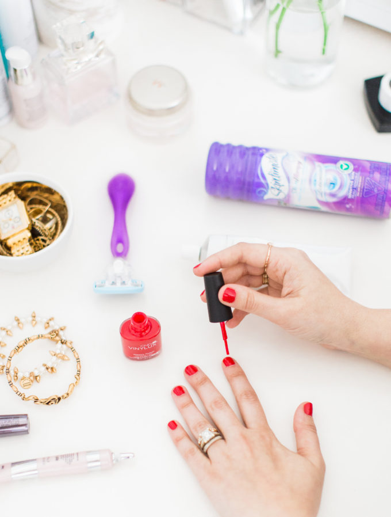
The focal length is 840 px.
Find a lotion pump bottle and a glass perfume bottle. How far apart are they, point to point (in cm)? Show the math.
Lotion pump bottle: at (25, 89), depth ≈ 87.0 cm
Glass perfume bottle: at (79, 71), depth ≈ 88.7 cm
Difference across the image ≈ 5.7 cm
Depth difference = 88.7 - 87.0 = 1.7 cm
Straight-line distance = √(difference across the image² + depth difference²) = √(5.7² + 1.7²) = 5.9 cm
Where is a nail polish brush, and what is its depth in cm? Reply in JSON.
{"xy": [216, 304], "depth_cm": 73.1}
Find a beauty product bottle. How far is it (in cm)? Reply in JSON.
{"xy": [317, 254], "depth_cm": 80.4}
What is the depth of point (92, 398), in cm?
75.1
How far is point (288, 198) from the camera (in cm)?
84.1
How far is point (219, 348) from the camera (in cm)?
78.0
